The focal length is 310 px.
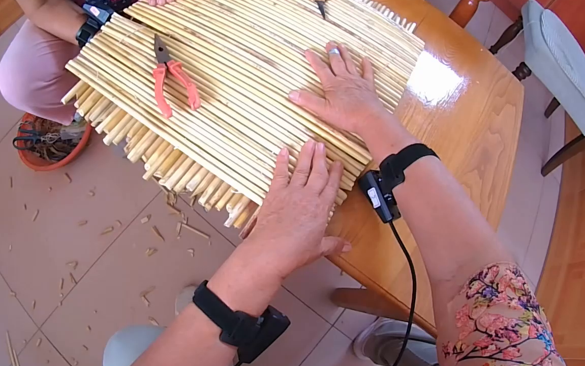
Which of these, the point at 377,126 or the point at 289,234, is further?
the point at 377,126

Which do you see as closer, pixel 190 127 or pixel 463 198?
pixel 463 198

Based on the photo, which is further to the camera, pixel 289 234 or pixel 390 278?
pixel 390 278

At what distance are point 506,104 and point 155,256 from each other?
93.6cm

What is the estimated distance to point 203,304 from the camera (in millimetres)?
284

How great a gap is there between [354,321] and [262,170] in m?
0.631

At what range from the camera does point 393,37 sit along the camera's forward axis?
497 millimetres

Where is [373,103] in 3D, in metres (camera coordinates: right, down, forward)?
(0.110, -0.104, 0.396)

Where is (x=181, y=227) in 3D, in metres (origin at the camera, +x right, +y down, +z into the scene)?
(-0.290, 0.118, 0.782)

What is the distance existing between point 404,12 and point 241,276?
1.990 feet

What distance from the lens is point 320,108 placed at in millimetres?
403

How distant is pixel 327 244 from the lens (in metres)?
0.355

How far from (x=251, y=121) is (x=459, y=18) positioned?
2.840 ft

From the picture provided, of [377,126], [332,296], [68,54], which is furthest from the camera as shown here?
[332,296]

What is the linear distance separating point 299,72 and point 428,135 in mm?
231

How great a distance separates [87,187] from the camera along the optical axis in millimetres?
750

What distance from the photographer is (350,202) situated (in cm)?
40.9

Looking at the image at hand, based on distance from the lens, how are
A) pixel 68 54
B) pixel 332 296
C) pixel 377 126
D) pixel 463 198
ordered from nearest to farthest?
pixel 463 198 → pixel 377 126 → pixel 68 54 → pixel 332 296

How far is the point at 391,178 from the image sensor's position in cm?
34.0

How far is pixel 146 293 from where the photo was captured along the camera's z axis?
0.708 meters

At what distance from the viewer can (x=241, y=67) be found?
16.45 inches

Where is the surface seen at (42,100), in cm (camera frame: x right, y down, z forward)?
(-48.3, -16.3, 45.0)

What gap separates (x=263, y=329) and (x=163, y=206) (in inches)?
22.86
